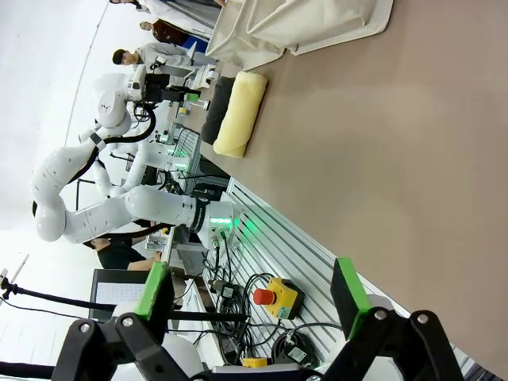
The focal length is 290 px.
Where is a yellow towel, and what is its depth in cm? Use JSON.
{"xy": [249, 86], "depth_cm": 64.2}
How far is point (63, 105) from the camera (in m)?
4.163
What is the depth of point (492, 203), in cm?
19.5
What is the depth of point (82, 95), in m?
4.295
